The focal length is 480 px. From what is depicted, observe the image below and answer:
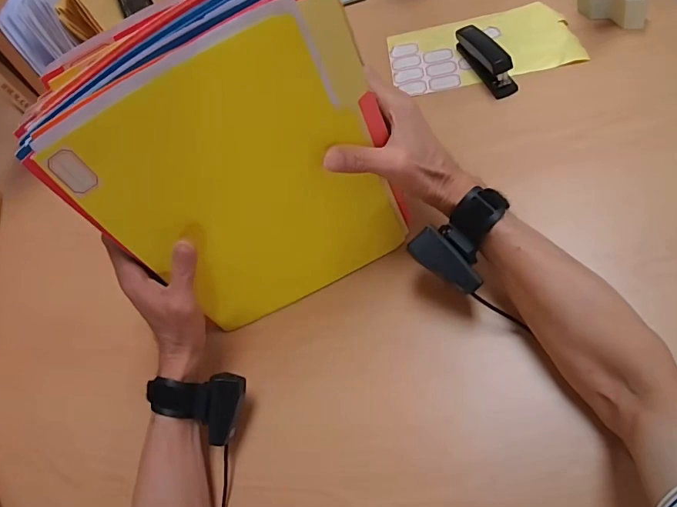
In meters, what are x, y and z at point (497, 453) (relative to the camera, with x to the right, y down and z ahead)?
(0.137, 0.184, 0.381)

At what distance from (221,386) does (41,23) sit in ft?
1.964

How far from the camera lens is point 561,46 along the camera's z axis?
0.547m

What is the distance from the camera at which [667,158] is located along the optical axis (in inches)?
17.31

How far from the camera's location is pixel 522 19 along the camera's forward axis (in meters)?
0.589

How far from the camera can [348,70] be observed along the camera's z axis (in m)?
0.327

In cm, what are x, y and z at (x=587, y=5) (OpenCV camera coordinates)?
(35.6, -33.6, 53.7)

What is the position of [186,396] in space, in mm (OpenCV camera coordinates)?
(-139, 137, 413)

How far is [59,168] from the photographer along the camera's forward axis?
0.977 ft

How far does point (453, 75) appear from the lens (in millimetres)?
586

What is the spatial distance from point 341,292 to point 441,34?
0.410 m

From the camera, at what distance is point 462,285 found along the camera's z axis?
40.9 cm

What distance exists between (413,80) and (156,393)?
49.3 cm

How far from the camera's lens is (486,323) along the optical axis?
0.437 metres

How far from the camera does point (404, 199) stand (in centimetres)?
48.0
